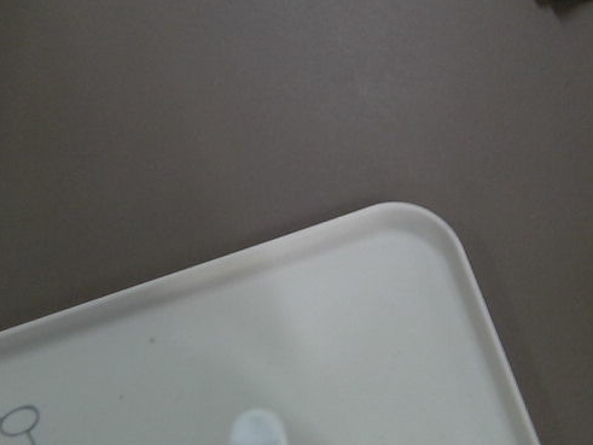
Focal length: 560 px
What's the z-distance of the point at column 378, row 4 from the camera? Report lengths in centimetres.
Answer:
I'd estimate 31.3 centimetres.
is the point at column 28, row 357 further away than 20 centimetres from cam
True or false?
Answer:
True.
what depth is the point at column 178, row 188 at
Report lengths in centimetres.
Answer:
The camera is 29.1 centimetres from the point at column 178, row 188.
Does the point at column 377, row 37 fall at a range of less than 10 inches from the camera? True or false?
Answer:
False.
